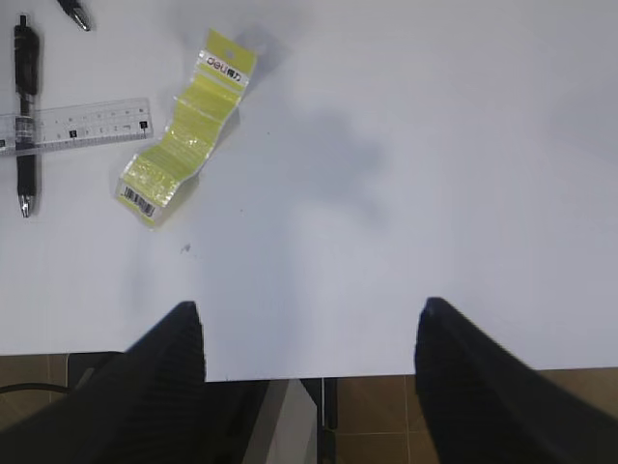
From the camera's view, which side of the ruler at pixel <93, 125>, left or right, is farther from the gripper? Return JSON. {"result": "left"}
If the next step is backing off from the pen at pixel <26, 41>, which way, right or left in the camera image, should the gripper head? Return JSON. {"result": "right"}
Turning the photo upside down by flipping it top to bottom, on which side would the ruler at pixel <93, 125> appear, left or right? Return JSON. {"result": "left"}
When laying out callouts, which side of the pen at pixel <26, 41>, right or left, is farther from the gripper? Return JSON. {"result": "left"}
